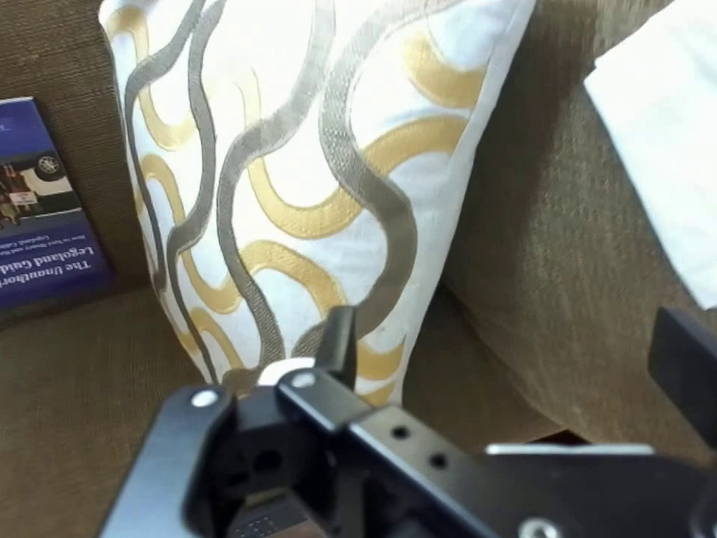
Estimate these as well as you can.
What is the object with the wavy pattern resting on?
A brown couch
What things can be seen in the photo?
A patterned pillow, a blue book, a white cloth or paper, a brown couch and part of a black gripper are in view.
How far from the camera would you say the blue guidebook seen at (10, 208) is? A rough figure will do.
63 centimeters.
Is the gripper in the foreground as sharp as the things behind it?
No, parts of the gripper look blurrier than the things behind it.
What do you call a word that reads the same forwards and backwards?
A palindrome
